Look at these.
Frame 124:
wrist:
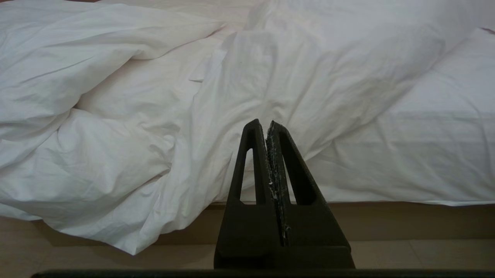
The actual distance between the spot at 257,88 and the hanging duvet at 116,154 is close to 0.262 m.
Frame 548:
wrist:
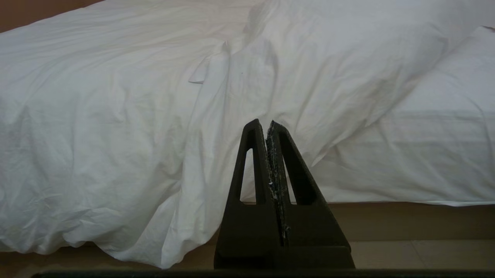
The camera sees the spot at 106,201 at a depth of 0.427 m.
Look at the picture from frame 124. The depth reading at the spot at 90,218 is 0.436 m.
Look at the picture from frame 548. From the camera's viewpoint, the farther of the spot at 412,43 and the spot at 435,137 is the spot at 435,137.
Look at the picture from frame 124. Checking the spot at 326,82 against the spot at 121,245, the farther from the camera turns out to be the spot at 121,245.
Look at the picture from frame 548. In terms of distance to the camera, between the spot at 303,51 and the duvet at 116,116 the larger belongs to the duvet at 116,116.
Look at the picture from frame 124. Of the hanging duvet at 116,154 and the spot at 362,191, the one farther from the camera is the spot at 362,191.
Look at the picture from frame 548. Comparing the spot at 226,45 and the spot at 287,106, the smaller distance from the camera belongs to the spot at 287,106.
